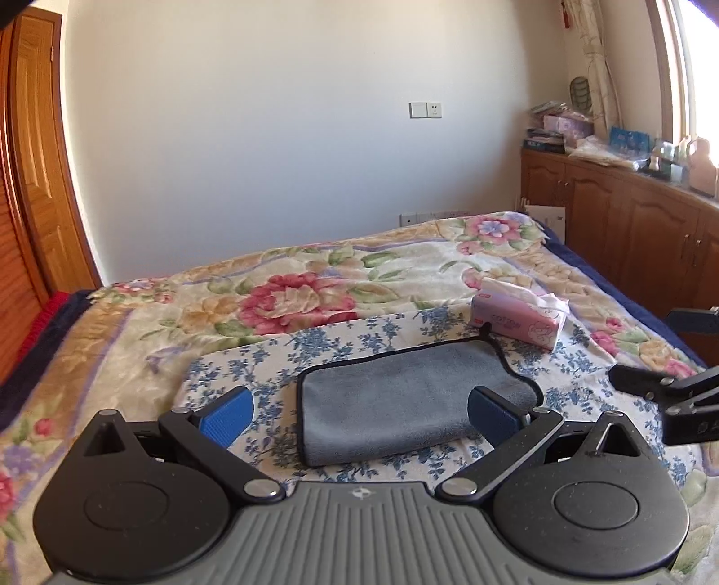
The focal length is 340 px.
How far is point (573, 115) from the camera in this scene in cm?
127.5

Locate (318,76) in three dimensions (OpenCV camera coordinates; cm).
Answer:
(-21.9, -115.5, 133.6)

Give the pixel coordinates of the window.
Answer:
(701, 68)

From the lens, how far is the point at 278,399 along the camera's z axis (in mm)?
460

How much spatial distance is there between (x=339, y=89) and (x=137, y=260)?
4.751ft

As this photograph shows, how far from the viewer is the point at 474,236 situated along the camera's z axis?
3.171ft

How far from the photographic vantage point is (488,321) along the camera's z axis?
544 millimetres

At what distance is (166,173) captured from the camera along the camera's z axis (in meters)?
1.416

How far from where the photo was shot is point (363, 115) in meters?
1.478

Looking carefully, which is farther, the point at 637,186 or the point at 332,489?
the point at 637,186

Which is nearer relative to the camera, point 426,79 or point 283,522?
point 283,522

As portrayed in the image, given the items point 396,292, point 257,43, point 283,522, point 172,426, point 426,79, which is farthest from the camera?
point 426,79

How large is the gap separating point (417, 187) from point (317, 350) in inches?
55.62

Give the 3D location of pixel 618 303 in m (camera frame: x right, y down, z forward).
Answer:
(0.599, -0.019, 0.616)

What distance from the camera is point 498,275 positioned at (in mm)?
764

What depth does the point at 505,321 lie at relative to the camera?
0.521 m

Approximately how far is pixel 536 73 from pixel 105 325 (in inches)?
92.81

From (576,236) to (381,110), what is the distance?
1.171 m
